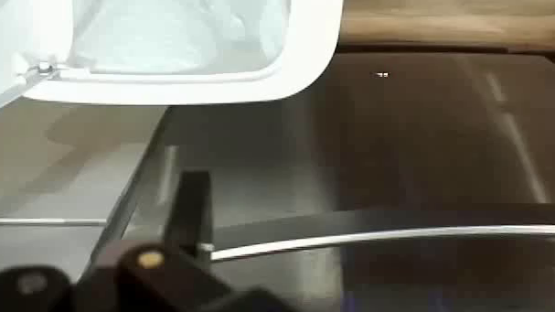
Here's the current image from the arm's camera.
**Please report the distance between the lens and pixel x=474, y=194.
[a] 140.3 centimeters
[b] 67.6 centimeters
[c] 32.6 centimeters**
b

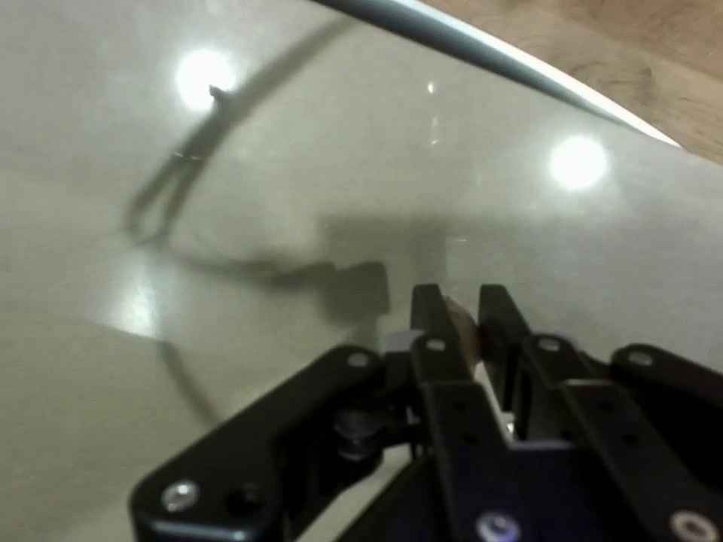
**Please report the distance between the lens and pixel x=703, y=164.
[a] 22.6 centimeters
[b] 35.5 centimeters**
a

